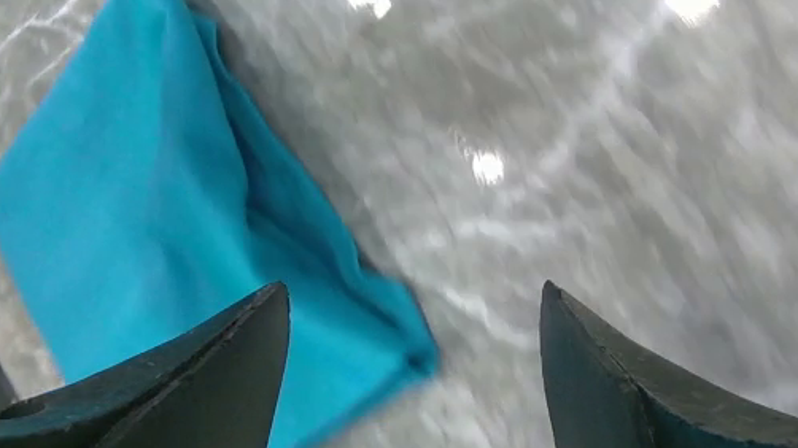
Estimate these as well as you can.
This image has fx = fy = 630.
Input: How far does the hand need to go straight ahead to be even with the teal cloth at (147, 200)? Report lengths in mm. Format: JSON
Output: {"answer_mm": 103}
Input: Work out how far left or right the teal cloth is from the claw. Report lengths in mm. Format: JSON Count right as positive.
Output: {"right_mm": -123}
